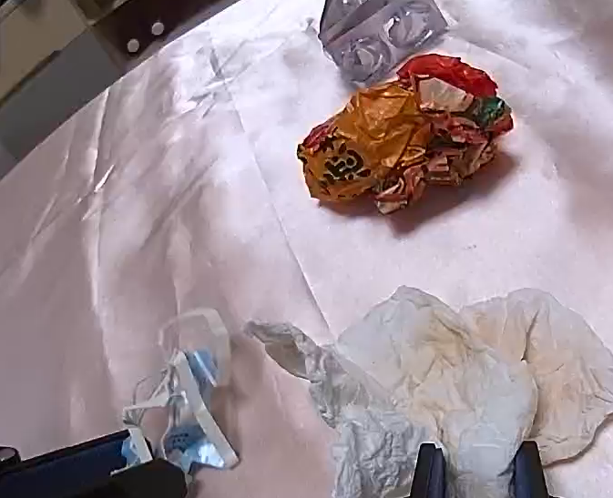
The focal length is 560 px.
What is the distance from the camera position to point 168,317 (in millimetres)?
206

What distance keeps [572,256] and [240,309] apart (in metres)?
0.108

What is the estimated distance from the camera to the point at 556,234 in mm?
147

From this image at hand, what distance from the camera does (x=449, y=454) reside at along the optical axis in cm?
11.2

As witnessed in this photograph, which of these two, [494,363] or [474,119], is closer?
[494,363]

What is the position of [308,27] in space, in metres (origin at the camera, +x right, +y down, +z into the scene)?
(-0.005, -0.125, 0.303)

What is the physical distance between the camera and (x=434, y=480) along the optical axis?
9.8cm

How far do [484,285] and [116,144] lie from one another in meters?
0.262

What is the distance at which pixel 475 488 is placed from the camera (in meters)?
0.107

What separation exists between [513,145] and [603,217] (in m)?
0.044

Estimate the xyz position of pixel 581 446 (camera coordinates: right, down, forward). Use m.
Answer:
(0.060, 0.044, 0.108)

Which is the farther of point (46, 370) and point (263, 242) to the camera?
point (46, 370)

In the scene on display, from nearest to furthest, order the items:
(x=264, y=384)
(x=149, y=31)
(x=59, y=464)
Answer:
(x=59, y=464)
(x=264, y=384)
(x=149, y=31)

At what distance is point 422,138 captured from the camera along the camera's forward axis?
0.521ft

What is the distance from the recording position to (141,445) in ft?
0.515

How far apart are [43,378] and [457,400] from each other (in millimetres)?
193

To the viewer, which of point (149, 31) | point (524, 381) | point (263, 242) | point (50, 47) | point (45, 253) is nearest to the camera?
point (524, 381)

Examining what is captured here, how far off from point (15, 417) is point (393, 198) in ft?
0.643

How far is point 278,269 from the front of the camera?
19.2 centimetres

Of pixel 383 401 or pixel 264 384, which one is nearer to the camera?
pixel 383 401

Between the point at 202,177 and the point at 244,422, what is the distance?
0.127 metres

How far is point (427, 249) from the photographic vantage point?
0.166m

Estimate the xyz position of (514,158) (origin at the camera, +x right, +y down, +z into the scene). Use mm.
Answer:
(65, -30, 171)
